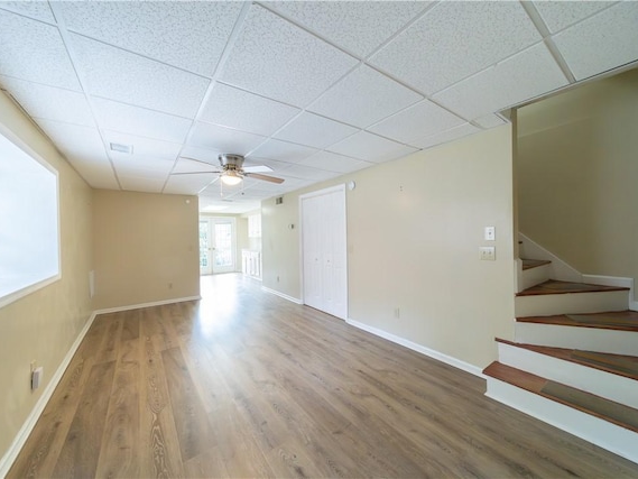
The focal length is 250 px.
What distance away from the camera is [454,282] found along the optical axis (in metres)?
2.65

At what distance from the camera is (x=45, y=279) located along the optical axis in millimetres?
2248

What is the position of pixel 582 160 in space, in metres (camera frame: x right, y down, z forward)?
(2.91, -0.87, 2.71)

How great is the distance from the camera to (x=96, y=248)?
4716 mm

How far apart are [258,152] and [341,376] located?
253 centimetres

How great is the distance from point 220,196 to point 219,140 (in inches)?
139

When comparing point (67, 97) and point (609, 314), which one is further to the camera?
point (609, 314)

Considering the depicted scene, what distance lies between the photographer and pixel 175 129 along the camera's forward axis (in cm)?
223

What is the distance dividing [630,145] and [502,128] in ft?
4.69

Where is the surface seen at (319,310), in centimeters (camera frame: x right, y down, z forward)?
(1, 134, 477)

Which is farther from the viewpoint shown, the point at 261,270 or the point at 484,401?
the point at 261,270

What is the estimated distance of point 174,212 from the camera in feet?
18.2

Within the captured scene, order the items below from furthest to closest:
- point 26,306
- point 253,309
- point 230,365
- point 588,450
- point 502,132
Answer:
point 253,309 → point 230,365 → point 502,132 → point 26,306 → point 588,450

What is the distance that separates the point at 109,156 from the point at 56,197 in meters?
0.69

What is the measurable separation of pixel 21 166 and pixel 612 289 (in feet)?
17.3

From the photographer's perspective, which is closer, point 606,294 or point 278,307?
point 606,294

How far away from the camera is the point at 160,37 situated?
3.99ft

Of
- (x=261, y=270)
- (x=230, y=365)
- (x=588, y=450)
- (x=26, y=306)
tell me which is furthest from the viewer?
(x=261, y=270)

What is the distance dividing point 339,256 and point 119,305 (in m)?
4.30

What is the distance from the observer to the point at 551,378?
198 cm

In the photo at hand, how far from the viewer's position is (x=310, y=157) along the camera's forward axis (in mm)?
3111

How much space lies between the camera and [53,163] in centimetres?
253

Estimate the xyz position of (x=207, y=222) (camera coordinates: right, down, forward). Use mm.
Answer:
(-3896, -592, 9003)
